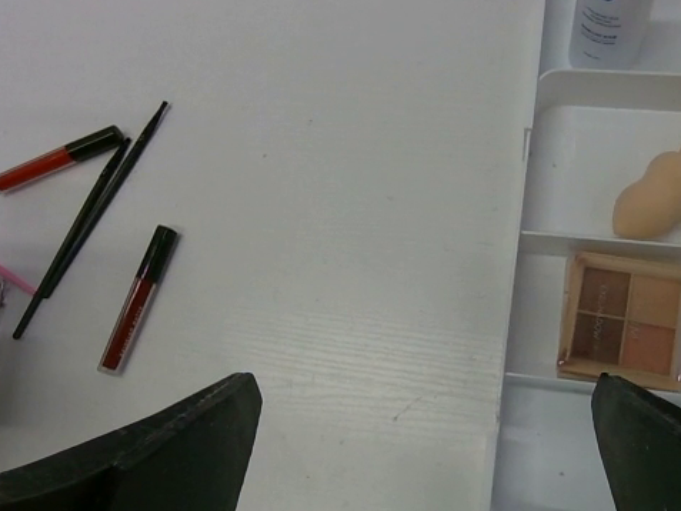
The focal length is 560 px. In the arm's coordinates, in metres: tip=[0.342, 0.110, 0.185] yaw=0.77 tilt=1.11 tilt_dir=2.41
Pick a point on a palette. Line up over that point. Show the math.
Palette: pixel (628, 309)
Going straight down, the gripper lands at: (471, 420)
Error right in the image: about 0.088 m
Error up in the image: about 0.058 m
Image right, in the arm's axes = (cos(yaw), sin(yaw)) = (cos(0.77), sin(0.77)) = (0.718, 0.696)
Image up, in the arm's axes = (-sin(yaw), cos(yaw)) = (-0.696, 0.718)
Move = error right * image right + error up * image up = 0.088 * (0.718, 0.696) + 0.058 * (-0.696, 0.718) = (0.023, 0.103) m
Goal = tip + move = (0.342, 0.110) + (0.023, 0.103) = (0.365, 0.213) m
Length of the move = sqrt(0.023^2 + 0.103^2) = 0.106 m
Lined up already (within 0.02 m)? 0.106 >= 0.02, so no
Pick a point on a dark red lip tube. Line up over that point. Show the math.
Dark red lip tube: pixel (162, 246)
Going straight down, the gripper lands at: (471, 420)
Error right in the image: about -0.203 m
Error up in the image: about 0.114 m
Image right, in the arm's axes = (cos(yaw), sin(yaw)) = (cos(0.77), sin(0.77)) = (0.718, 0.696)
Image up, in the arm's axes = (-sin(yaw), cos(yaw)) = (-0.696, 0.718)
Move = error right * image right + error up * image up = -0.203 * (0.718, 0.696) + 0.114 * (-0.696, 0.718) = (-0.225, -0.059) m
Goal = tip + move = (0.342, 0.110) + (-0.225, -0.059) = (0.117, 0.051) m
Length of the move = sqrt((-0.225)^2 + (-0.059)^2) = 0.233 m
Lined up already (within 0.02 m)? 0.233 >= 0.02, so no
